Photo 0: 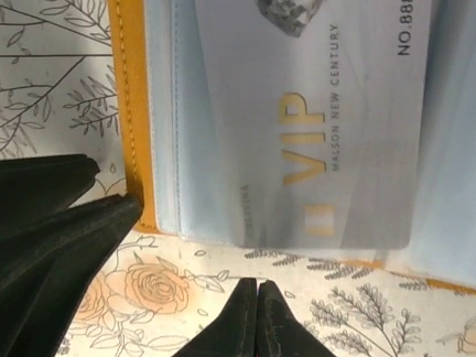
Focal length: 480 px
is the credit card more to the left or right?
right
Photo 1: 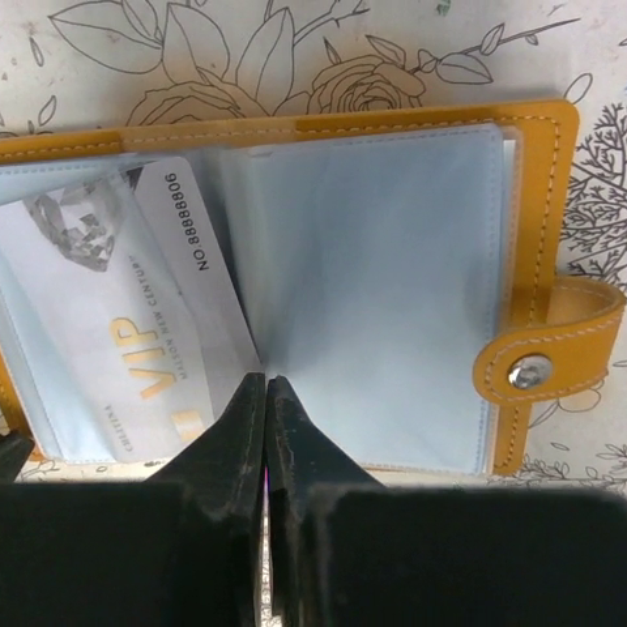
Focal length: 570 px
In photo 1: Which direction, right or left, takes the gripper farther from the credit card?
right
